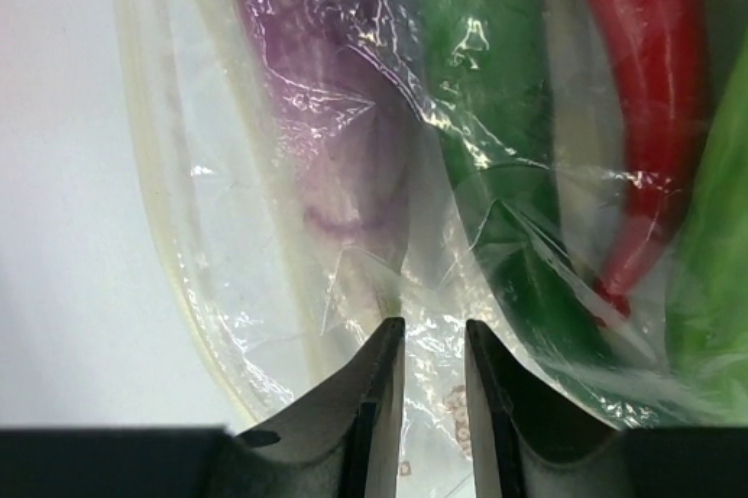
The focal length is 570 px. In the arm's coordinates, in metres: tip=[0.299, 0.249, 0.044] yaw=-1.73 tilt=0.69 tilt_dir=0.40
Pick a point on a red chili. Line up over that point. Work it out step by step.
Red chili: pixel (637, 80)
Spot straight below the gripper: (465, 303)
Error right in the image ~ 0.045 m
Error up in the image ~ 0.063 m
Image right, in the arm's axes = (cos(yaw), sin(yaw)) = (cos(-1.73), sin(-1.73)) = (-0.159, -0.987)
Image up, in the arm's axes = (-sin(yaw), cos(yaw)) = (0.987, -0.159)
Move = error right * image right + error up * image up = 0.045 * (-0.159, -0.987) + 0.063 * (0.987, -0.159) = (0.055, -0.054) m
Goal = tip + move = (0.299, 0.249) + (0.055, -0.054) = (0.354, 0.195) m
Length of the move = sqrt(0.055**2 + (-0.054)**2) = 0.077 m
Already lined up (within 0.02 m)? 0.077 >= 0.02, so no
